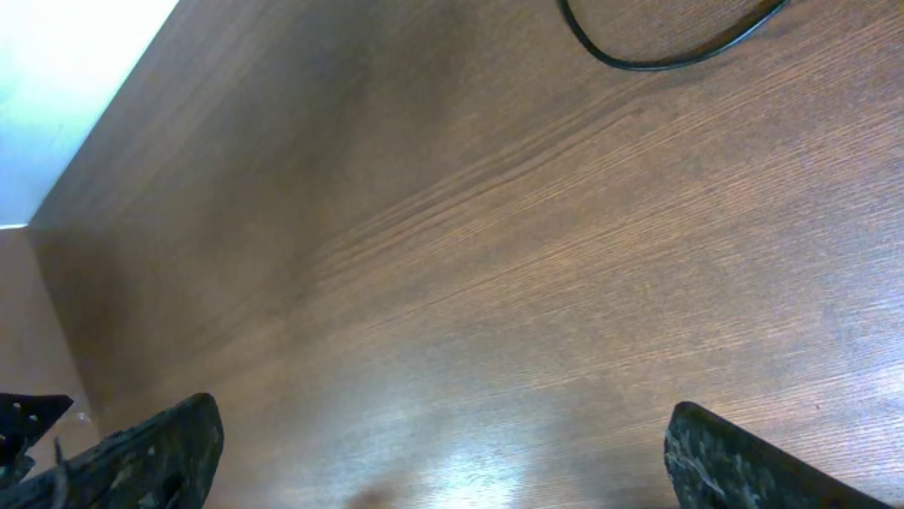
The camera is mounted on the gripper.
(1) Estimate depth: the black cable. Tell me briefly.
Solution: The black cable has a depth from the camera of 29.8 cm.
